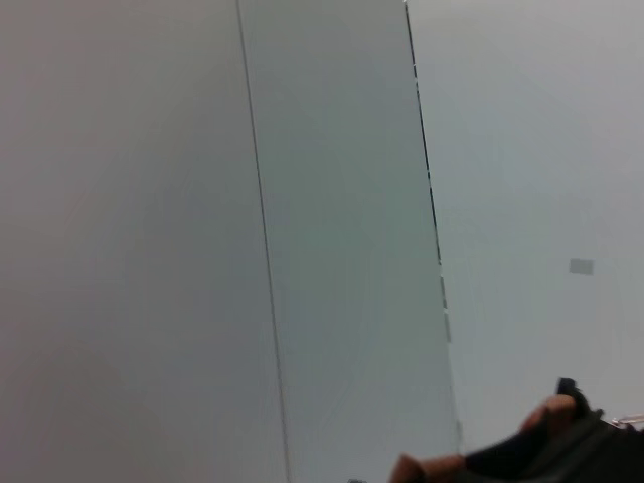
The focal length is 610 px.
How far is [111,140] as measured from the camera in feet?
1.544

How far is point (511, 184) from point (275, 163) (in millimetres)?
388

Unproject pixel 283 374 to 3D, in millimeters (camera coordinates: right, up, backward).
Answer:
(-31, -128, -599)

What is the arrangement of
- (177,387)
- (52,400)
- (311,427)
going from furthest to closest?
1. (311,427)
2. (177,387)
3. (52,400)

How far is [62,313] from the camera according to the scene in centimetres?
41.9

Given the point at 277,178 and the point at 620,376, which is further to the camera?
the point at 620,376

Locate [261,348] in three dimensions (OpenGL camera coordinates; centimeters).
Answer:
(-5.1, -9.8, -57.7)

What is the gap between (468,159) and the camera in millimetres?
888

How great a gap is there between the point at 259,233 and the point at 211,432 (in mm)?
188

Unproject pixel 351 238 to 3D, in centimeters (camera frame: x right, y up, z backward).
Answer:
(4.4, 0.6, -73.1)

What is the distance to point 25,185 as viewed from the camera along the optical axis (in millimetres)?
411

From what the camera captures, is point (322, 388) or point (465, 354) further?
point (465, 354)

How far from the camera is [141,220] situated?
48.2cm

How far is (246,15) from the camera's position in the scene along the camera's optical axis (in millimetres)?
625

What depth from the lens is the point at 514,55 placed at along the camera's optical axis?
849 mm

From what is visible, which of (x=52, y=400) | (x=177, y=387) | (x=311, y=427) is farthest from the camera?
(x=311, y=427)

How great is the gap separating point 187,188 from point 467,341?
1.741ft

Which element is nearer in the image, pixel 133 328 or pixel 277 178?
pixel 133 328

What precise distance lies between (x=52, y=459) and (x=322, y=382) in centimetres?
30.5

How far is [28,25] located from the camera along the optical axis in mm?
430

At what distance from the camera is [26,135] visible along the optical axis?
16.42 inches

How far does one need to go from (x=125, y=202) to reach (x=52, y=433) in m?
0.172

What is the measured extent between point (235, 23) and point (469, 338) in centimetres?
54.6
